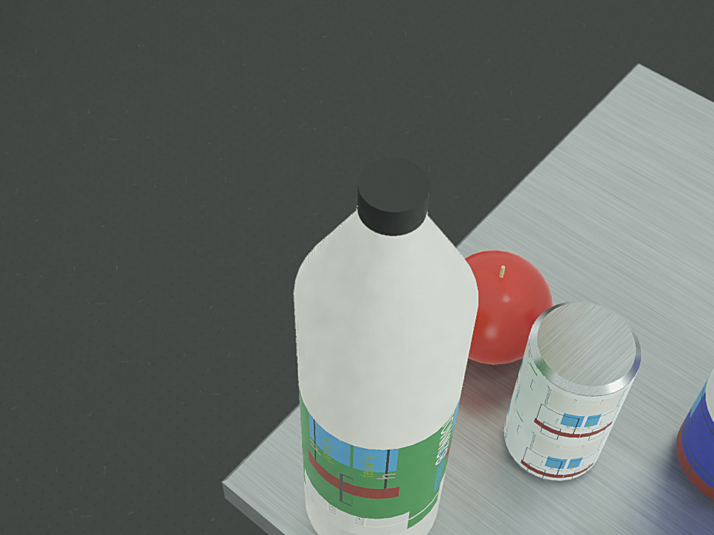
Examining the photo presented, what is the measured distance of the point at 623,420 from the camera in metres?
0.718

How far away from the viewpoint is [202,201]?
1.978 metres

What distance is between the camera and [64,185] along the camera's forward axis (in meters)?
1.996

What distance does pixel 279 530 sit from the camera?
0.669 m

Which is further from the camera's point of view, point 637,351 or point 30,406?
point 30,406

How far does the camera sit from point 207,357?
1773 millimetres

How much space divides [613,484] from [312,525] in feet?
0.662

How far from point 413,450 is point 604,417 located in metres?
0.144

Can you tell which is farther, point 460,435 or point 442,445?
point 460,435

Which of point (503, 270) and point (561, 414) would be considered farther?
point (503, 270)

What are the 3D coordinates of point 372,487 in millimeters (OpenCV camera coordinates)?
(8, 120, 568)

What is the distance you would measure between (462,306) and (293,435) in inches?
10.46

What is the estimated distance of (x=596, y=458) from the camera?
68.5cm

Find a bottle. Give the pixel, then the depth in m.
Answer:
[381,359], 0.466 m

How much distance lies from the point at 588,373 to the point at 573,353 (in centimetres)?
1.5

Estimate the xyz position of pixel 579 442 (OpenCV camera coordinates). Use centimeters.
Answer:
(13.7, 10.8, 64.2)

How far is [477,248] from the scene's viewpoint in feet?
2.642

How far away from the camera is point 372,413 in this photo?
1.642ft
